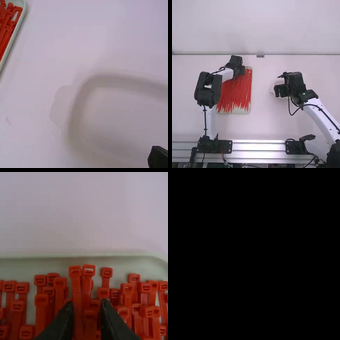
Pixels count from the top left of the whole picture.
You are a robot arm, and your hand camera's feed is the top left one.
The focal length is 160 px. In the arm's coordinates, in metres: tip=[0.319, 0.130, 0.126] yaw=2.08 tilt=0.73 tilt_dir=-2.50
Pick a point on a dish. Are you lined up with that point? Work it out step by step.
Dish: pixel (125, 121)
Going straight down, the gripper lands at: (87, 147)
Gap right in the picture ≈ 0.061 m
Gap up in the picture ≈ 0.040 m
Picture right, in the arm's axes = (cos(yaw), sin(yaw)) = (cos(2.08), sin(2.08)) = (-0.487, 0.873)
Picture up, in the arm's axes = (-sin(yaw), cos(yaw)) = (-0.873, -0.487)
Move = gap right × picture right + gap up × picture up = 0.061 × (-0.487, 0.873) + 0.040 × (-0.873, -0.487) = (-0.065, 0.034) m
New position = tip + move = (0.319, 0.130) + (-0.065, 0.034) = (0.254, 0.164) m
Distance to move = √((-0.065)² + 0.034²) = 0.073 m
Lined up (within 0.02 m)? 0.073 ≥ 0.02, so no
